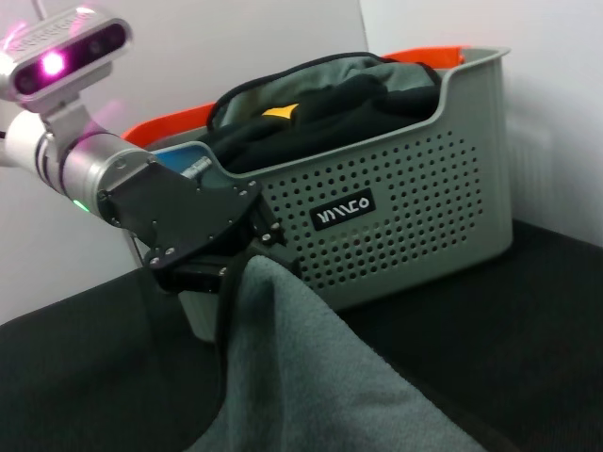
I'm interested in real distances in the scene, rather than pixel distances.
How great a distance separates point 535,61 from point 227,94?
0.34 metres

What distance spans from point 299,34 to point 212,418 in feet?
1.74

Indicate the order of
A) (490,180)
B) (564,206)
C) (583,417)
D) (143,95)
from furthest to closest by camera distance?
(143,95) > (564,206) > (490,180) > (583,417)

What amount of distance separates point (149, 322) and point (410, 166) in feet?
1.05

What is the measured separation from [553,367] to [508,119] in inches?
13.23

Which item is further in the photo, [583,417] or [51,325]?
[51,325]

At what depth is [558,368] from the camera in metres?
0.39

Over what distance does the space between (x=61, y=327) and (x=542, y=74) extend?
58.1cm

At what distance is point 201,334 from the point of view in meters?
0.53

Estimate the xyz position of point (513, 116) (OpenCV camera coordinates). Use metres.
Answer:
(0.228, -0.124, 0.636)

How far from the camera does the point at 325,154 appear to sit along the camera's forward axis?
0.47 metres

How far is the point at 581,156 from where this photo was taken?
1.870ft

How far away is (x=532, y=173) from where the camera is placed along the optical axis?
64.0cm

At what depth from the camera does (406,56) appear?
27.45 inches

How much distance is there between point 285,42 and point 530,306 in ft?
1.56

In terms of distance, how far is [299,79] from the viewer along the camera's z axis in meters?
0.69

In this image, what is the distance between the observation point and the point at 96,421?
465 millimetres

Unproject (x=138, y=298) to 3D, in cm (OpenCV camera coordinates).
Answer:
(-19.8, 8.2, 67.4)

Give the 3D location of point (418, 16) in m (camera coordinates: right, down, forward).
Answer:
(0.135, -0.258, 0.701)

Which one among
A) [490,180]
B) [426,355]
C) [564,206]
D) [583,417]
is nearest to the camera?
[583,417]

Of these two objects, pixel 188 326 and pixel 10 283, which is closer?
pixel 188 326

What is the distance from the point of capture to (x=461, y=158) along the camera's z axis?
1.647 ft

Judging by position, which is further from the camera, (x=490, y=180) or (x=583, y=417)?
(x=490, y=180)
